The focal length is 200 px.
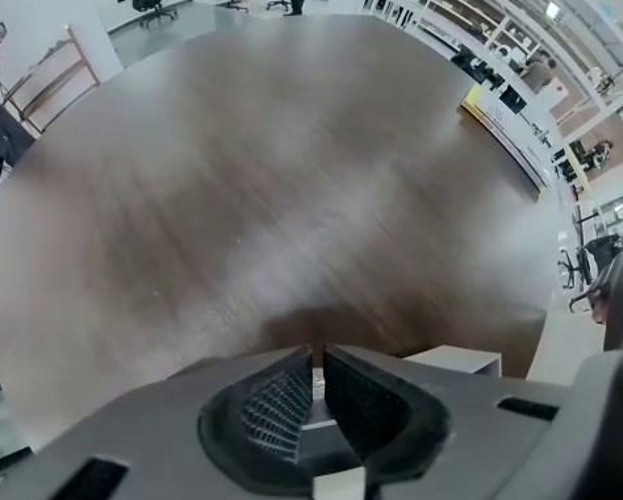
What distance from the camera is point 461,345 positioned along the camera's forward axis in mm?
162

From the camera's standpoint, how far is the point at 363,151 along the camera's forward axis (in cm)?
20.3

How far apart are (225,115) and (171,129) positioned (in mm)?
64

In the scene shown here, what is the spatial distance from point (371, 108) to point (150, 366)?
0.37 meters

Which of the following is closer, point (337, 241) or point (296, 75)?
point (337, 241)

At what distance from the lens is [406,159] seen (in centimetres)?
21.1

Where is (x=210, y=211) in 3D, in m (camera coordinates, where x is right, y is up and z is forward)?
(-0.087, 0.033, 0.159)

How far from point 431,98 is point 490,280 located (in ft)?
1.07

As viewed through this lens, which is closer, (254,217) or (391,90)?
(254,217)

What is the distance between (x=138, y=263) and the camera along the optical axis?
0.450 feet

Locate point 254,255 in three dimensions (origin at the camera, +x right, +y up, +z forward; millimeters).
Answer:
(-46, -5, 155)

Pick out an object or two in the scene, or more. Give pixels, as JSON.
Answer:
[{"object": "book", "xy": [507, 134]}]

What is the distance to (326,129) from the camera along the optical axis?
0.20 metres

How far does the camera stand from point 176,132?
0.18 meters

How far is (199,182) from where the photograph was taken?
165mm

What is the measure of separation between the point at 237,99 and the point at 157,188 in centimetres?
14.5

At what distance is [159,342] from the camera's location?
0.12 meters

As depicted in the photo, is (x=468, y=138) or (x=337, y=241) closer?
(x=337, y=241)
